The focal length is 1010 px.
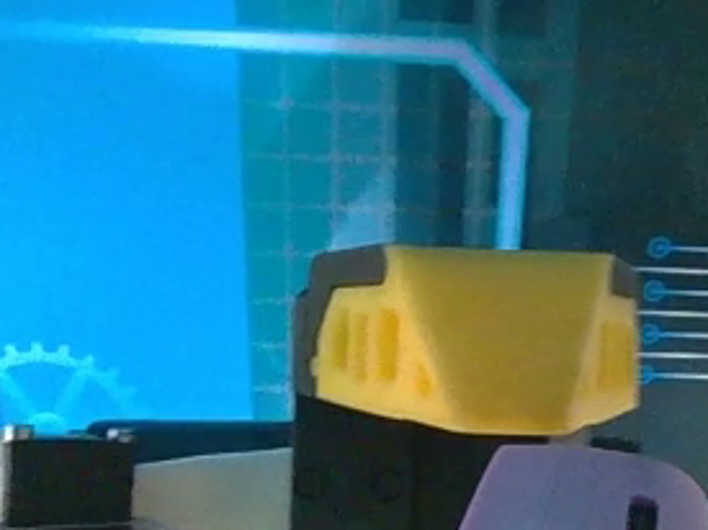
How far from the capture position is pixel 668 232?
76.0 centimetres

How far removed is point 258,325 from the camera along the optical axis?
80.0 cm

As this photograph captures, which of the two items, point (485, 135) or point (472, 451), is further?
point (485, 135)

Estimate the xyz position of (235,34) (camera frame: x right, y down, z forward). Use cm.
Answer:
(-7.8, -15.7, 73.2)

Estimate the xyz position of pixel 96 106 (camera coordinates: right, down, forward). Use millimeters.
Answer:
(-174, -108, 753)

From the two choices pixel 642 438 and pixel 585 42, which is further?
pixel 642 438

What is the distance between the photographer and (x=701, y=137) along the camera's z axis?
0.735 m

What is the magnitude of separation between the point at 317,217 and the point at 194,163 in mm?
94

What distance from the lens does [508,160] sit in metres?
0.750

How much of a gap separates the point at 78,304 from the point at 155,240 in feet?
0.258

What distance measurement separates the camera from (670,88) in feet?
2.381

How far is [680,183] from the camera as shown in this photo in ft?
2.452

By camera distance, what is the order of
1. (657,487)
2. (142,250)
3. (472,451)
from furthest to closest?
(142,250)
(472,451)
(657,487)

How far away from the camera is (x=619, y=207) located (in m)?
0.755

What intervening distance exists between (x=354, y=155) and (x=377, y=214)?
4.7cm

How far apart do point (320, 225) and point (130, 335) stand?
6.68 inches

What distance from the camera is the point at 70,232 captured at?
78.3 cm

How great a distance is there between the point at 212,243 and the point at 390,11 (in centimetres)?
21.4

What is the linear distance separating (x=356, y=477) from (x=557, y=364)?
0.077m

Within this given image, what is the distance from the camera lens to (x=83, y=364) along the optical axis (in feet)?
2.674

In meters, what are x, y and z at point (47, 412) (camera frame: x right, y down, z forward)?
(-0.233, 0.116, 0.828)

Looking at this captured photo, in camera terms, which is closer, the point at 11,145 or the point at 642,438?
the point at 11,145

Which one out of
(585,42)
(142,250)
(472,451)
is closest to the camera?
(472,451)
